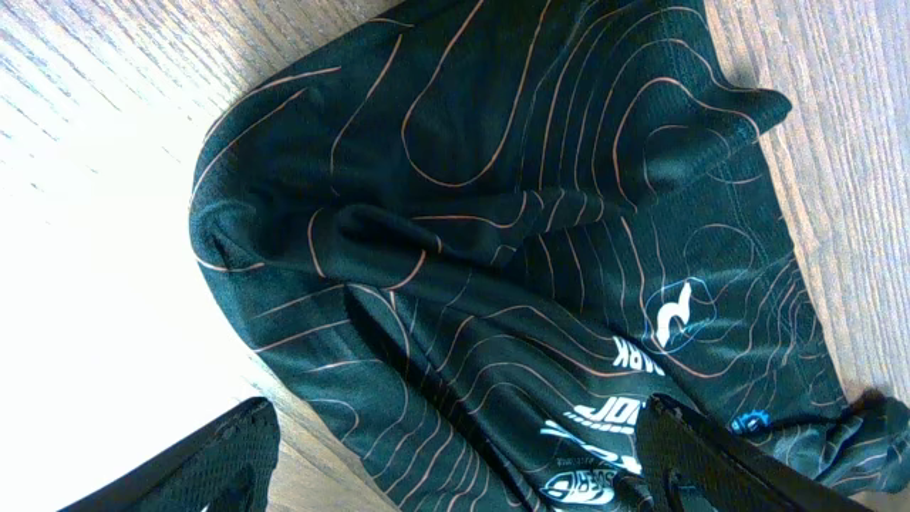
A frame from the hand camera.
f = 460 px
1. Project the fingertip-to-fabric seen at column 494, row 246 vector onto the approach axis: how long is it?
The fabric seen at column 494, row 246: 88 mm.
2. Which direction, left or right, aligns the end effector with the fabric seen at column 494, row 246?
Confirmed: right.
